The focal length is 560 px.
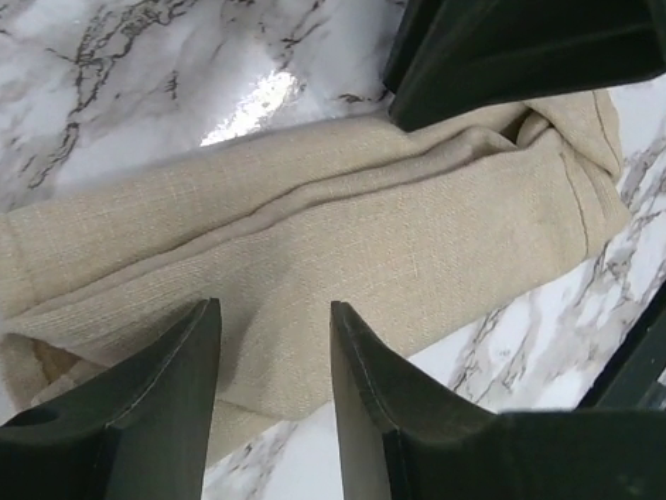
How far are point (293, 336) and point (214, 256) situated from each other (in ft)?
0.131

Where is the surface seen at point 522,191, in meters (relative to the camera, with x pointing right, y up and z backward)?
(0.073, 0.023, -0.219)

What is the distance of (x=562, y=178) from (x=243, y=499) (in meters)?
0.179

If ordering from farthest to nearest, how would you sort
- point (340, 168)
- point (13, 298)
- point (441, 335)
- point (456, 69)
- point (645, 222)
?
point (645, 222), point (441, 335), point (340, 168), point (456, 69), point (13, 298)

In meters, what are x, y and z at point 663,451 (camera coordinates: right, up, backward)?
(0.019, -0.012, -0.033)

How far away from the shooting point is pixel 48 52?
0.449 ft

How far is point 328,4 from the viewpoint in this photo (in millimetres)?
179

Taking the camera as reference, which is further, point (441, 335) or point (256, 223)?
point (441, 335)

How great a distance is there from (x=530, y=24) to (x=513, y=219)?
0.089 meters

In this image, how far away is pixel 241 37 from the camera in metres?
0.165

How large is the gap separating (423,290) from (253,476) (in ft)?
0.313

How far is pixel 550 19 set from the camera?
0.145 metres

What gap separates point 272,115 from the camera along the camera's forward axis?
6.97 inches

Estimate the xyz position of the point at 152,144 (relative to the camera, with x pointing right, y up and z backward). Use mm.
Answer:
(-53, 31, -158)

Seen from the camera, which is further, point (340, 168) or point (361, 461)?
point (340, 168)

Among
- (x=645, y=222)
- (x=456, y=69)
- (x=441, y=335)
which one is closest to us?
(x=456, y=69)

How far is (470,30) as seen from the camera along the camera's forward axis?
5.58 inches

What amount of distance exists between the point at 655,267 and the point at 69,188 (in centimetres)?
33.4

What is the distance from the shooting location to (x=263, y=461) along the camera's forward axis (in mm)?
210

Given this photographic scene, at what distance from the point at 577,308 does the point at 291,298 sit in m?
0.197

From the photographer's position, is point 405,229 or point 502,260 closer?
point 405,229

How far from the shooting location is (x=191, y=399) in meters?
0.104

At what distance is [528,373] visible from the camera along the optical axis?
0.971 feet
